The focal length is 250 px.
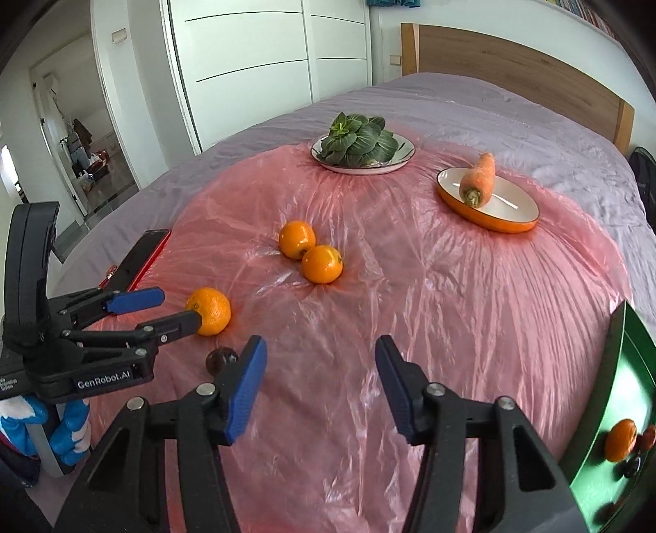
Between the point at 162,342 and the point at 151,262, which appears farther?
the point at 151,262

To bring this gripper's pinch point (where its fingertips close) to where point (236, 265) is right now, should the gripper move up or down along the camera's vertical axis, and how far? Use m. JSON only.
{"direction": "up", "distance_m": 0.048}

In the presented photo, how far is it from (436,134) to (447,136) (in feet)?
0.08

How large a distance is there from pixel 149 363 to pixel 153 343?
0.02 meters

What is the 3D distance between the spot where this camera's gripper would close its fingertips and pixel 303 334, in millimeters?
74

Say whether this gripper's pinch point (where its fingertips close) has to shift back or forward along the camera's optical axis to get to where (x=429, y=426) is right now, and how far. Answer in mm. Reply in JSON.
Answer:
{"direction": "back", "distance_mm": 66}

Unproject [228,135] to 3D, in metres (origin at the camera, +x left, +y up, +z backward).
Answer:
(0.393, 0.600, -0.908)

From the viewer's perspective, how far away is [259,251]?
0.27 meters

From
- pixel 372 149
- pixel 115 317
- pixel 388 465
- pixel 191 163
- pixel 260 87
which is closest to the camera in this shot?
pixel 388 465

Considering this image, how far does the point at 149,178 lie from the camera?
117.0cm

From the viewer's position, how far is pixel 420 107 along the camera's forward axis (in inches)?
25.97

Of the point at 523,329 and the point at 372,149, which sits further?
the point at 372,149

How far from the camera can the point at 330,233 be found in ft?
0.91

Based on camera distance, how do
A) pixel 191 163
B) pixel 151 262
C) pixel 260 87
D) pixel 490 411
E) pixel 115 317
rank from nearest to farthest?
1. pixel 490 411
2. pixel 115 317
3. pixel 151 262
4. pixel 191 163
5. pixel 260 87

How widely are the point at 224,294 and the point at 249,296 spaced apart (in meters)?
0.03

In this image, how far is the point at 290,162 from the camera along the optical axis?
36.7 centimetres

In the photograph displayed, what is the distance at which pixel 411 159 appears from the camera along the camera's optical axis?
0.40 meters

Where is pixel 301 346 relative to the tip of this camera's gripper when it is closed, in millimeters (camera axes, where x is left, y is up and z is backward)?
(16, -20, -65)

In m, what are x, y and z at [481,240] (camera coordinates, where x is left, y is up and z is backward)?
(-0.185, 0.040, -0.247)

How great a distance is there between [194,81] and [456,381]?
1.11 meters

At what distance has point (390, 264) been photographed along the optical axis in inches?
9.26

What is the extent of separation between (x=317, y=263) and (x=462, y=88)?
1.24 meters

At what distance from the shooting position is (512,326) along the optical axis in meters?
0.17

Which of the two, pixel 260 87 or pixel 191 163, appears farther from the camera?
pixel 260 87

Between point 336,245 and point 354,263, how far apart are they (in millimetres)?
32

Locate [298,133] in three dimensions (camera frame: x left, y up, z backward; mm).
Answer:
(51, 329, -517)

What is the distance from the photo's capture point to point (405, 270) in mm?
227
